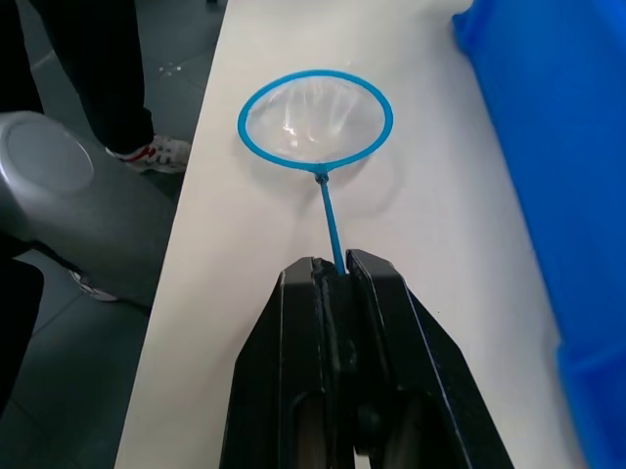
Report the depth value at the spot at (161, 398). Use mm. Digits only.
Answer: 132
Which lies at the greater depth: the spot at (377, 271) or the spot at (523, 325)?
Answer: spot at (523, 325)
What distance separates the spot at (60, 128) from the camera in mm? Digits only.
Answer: 286
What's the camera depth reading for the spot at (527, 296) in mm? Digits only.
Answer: 160
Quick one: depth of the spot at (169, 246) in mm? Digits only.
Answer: 164
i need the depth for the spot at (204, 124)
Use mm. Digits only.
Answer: 206
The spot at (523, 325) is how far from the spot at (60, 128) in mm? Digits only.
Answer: 328
